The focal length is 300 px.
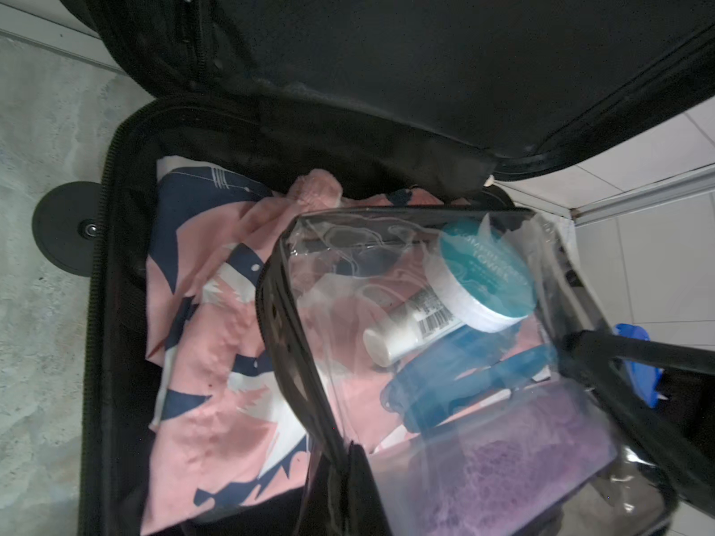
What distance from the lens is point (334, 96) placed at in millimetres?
231

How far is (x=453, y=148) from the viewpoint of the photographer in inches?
11.16

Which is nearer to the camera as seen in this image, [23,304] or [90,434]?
[90,434]

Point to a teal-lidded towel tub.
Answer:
(486, 274)

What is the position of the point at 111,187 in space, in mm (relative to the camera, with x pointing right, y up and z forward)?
(-126, 38, 147)

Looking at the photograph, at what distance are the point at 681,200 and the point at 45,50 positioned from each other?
868 mm

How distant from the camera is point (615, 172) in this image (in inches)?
21.11

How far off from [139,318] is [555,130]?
0.352m

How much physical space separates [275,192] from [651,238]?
0.711 m

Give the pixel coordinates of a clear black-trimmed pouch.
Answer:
(432, 371)

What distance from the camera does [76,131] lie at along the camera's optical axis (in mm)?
219

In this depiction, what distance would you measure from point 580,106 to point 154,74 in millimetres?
310

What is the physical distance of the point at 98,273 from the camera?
0.133 meters

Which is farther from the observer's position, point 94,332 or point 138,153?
point 138,153

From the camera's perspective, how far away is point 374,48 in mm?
197

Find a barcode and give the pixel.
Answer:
[436,320]

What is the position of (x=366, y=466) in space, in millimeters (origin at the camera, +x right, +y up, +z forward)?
(2, -49, 77)

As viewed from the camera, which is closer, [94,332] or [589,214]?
[94,332]

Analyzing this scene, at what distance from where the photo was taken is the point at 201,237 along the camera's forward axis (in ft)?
0.585

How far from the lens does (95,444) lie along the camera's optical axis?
4.69 inches

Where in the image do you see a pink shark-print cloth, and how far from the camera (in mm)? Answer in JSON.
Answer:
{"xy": [219, 325], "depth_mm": 163}
